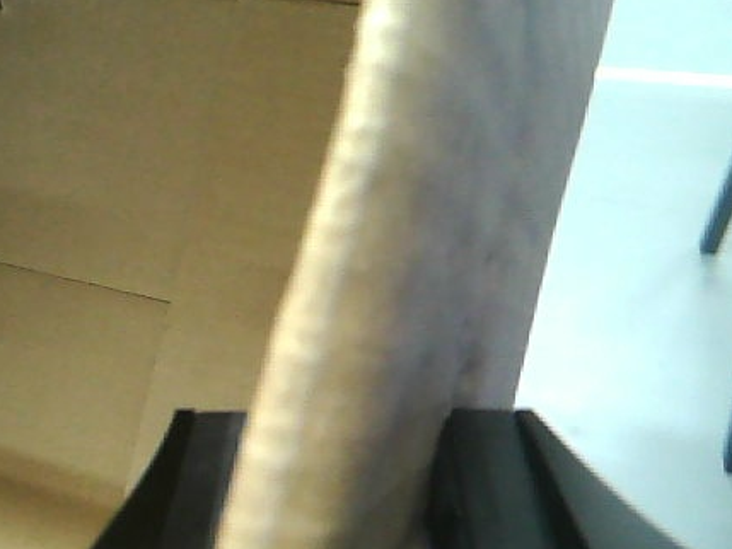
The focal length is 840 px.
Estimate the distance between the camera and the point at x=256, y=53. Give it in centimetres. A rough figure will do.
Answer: 35 centimeters
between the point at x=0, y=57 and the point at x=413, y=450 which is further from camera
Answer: The point at x=0, y=57
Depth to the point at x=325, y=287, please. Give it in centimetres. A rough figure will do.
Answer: 7 centimeters
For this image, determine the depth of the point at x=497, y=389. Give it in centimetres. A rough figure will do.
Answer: 15 centimeters
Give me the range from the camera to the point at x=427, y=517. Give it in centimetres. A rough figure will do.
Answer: 10 centimeters
